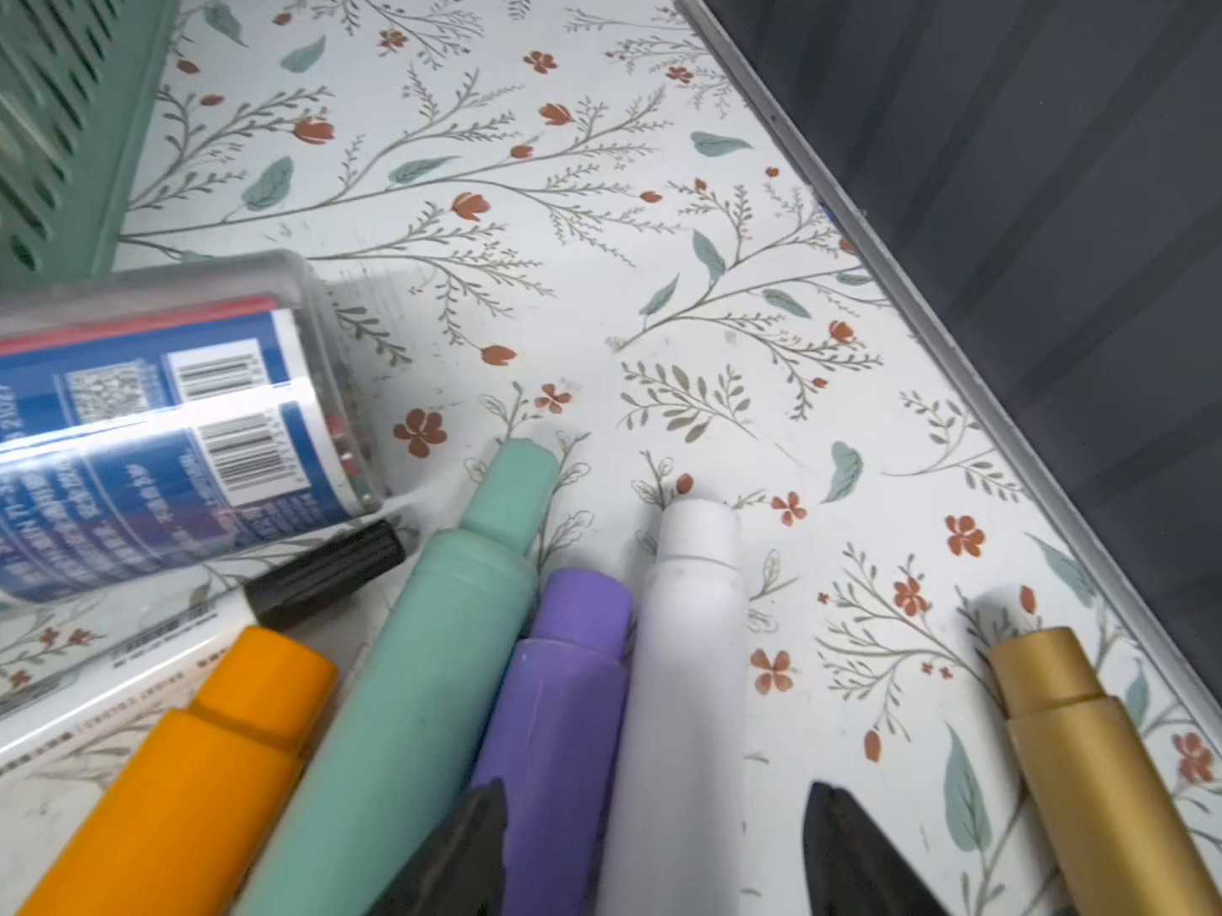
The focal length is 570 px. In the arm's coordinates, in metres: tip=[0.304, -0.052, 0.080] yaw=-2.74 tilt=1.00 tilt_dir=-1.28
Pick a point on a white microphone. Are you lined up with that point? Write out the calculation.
White microphone: pixel (690, 664)
Where the gripper would land if it went straight down: (636, 824)
Gap right in the image ≈ 0.012 m
Gap up in the image ≈ 0.034 m
Image right, in the arm's axes = (cos(yaw), sin(yaw)) = (cos(-2.74), sin(-2.74)) = (-0.920, -0.391)
Image up, in the arm's axes = (-sin(yaw), cos(yaw)) = (0.391, -0.920)
Move = gap right × image right + gap up × image up = 0.012 × (-0.920, -0.391) + 0.034 × (0.391, -0.920) = (0.002, -0.036) m
Target = tip + move = (0.304, -0.052) + (0.002, -0.036) = (0.306, -0.088) m
Distance to move = √(0.002² + (-0.036)²) = 0.036 m
Lined up (within 0.02 m)? 0.036 ≥ 0.02, so no
